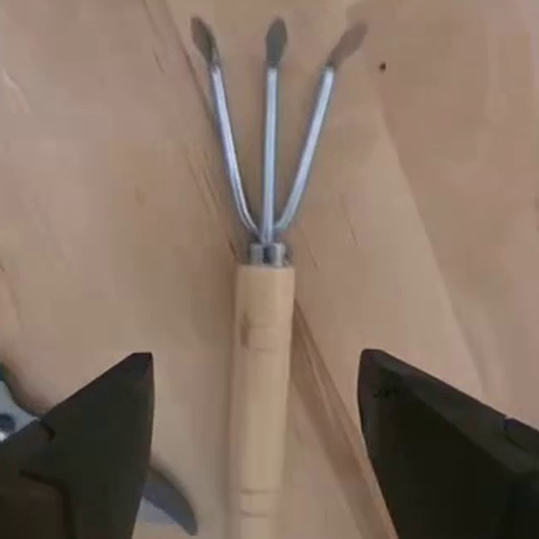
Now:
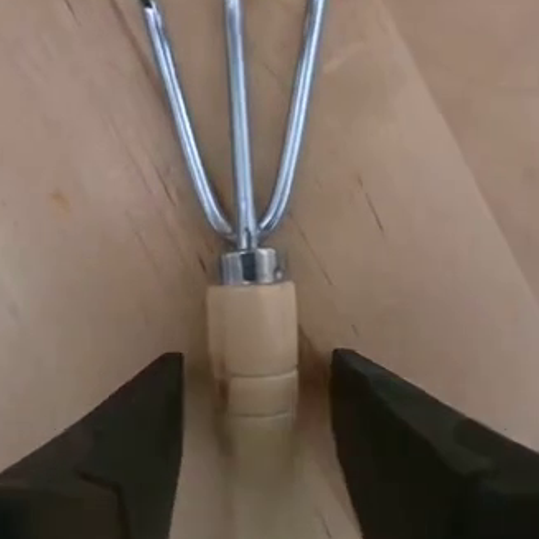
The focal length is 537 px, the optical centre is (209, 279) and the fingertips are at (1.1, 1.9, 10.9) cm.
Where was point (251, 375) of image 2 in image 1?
[264, 326]
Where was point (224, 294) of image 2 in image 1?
[250, 270]
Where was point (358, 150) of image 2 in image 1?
[343, 181]
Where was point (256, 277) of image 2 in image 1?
[271, 262]
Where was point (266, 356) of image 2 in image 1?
[274, 315]
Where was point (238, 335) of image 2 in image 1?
[257, 299]
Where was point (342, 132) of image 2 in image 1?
[334, 168]
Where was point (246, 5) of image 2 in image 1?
[280, 75]
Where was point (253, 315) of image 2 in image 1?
[267, 287]
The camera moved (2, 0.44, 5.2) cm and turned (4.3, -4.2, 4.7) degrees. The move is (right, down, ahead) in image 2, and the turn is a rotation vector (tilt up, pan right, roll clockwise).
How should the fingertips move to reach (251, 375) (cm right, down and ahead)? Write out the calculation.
Match in image 1: (264, 326)
Lens distortion: small
Corrected for the turn = (264, 326) rotated by (-4.3, 4.2, -4.7) degrees = (310, 361)
Disparity in x = 310 − 251 = 59 px
Pixels from centre = 310 − 209 = 101 px
Depth = (focal length × move right − pixels from centre × move ahead) ÷ disparity = (537 × 2 − 101 × 5.2) ÷ 59 = (1074 − 525.2) ÷ 59 = 548.8 ÷ 59 = 9.3 cm
Right of the camera = (x − centre x) × depth ÷ focal length = (251 − 209) × 9.3 ÷ 537 = 0.7 cm
Down from the camera = (y − centre y) × depth ÷ focal length = (375 − 279) × 9.3 ÷ 537 = 1.7 cm
From the fingertips = (right, down, depth) − fingertips = (0.7, 1.7, 9.3) − (1.1, 1.9, 10.9) = (-0.4, -0.2, -1.6) cm
Between the fingers? yes
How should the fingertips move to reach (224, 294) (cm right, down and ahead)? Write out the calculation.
Match in image 1: (250, 270)
Lens distortion: small
Corrected for the turn = (250, 270) rotated by (-4.3, 4.2, -4.7) degrees = (291, 305)
Disparity in x = 291 − 224 = 67 px
Pixels from centre = 291 − 209 = 82 px
Depth = (focal length × move right − pixels from centre × move ahead) ÷ disparity = (537 × 2 − 82 × 5.2) ÷ 67 = (1074 − 426.4) ÷ 67 = 647.6 ÷ 67 = 9.7 cm
Right of the camera = (x − centre x) × depth ÷ focal length = (224 − 209) × 9.7 ÷ 537 = 0.3 cm
Down from the camera = (y − centre y) × depth ÷ focal length = (294 − 279) × 9.7 ÷ 537 = 0.3 cm
From the fingertips = (right, down, depth) − fingertips = (0.3, 0.3, 9.7) − (1.1, 1.9, 10.9) = (-0.8, -1.6, -1.2) cm
Between the fingers? no
